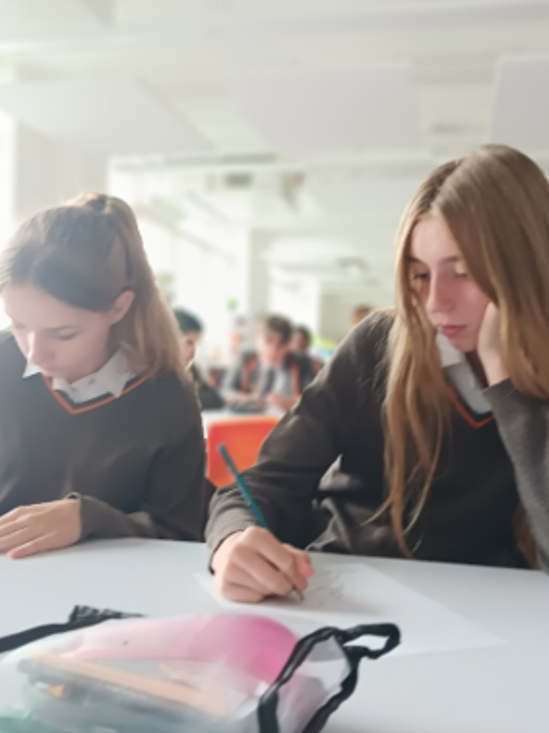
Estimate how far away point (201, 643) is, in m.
0.470
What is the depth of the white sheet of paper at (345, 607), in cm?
72.3
